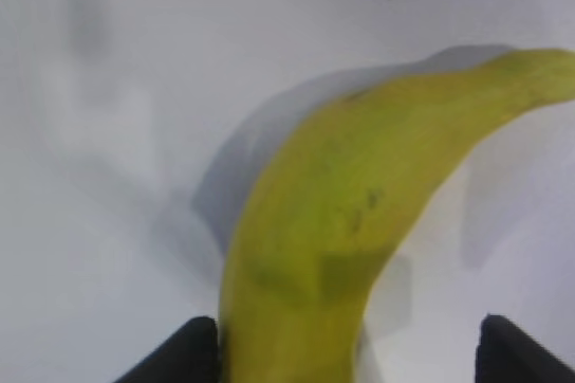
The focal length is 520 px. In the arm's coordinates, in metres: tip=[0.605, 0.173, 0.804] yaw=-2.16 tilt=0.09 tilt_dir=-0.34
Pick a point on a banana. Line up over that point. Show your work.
Banana: at (338, 255)
Going straight down, the gripper lands at: (348, 353)
Gap right in the image ≈ -0.002 m
Gap up in the image ≈ 0.026 m
Image right, in the arm's axes = (cos(yaw), sin(yaw)) = (cos(-2.16), sin(-2.16)) = (-0.556, -0.831)
Image up, in the arm's axes = (-sin(yaw), cos(yaw)) = (0.831, -0.556)
Move = gap right · image right + gap up · image up = -0.002 · (-0.556, -0.831) + 0.026 · (0.831, -0.556) = (0.023, -0.013) m
Goal = tip + move = (0.605, 0.173) + (0.023, -0.013) = (0.628, 0.160) m
Distance to move = √(0.023² + (-0.013)²) = 0.026 m
Lined up to begin with (within 0.02 m)? 0.026 ≥ 0.02, so no
